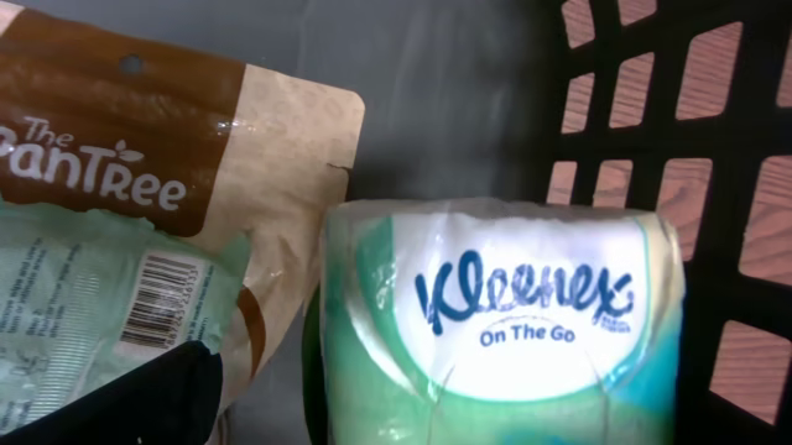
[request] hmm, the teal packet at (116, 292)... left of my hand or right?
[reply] Going by the photo, left.
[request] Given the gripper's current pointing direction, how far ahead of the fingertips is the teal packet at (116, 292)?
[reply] Approximately 1.8 cm.
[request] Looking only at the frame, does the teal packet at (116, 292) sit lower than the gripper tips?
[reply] No.
